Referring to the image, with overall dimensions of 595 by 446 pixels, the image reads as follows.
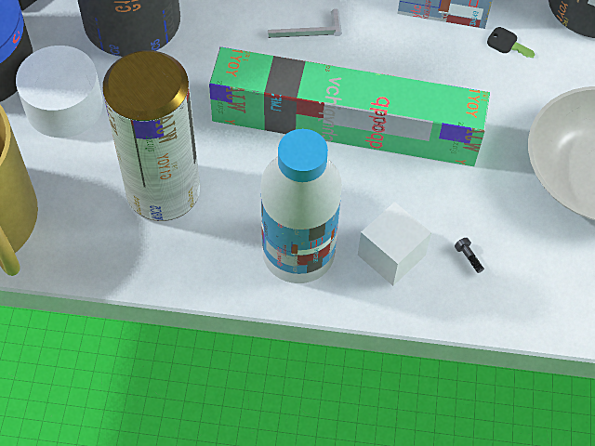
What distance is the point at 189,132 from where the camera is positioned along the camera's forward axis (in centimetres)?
72.1

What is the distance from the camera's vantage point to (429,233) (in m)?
0.754

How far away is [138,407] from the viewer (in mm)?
1546

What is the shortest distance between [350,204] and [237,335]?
827 mm

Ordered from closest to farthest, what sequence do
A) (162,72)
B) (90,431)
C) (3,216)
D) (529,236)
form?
(162,72), (3,216), (529,236), (90,431)

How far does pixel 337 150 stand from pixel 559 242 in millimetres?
173

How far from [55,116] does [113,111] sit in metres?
0.134

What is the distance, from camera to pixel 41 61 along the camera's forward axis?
0.815 metres

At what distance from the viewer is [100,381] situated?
1.564 metres

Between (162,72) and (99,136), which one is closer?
(162,72)

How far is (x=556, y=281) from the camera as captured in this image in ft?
2.545

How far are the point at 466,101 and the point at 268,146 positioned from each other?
0.486ft

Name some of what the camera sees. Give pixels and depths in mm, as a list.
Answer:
- bolt (469, 253): 776 mm
- box (349, 106): 786 mm

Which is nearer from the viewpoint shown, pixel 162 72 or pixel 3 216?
pixel 162 72

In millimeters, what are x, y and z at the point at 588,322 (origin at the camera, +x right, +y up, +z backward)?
(198, -68, -761)

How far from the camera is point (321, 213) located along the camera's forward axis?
69.3 centimetres

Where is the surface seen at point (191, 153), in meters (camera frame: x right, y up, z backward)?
(-0.070, 0.046, -0.744)

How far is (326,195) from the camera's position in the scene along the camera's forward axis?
0.689 meters
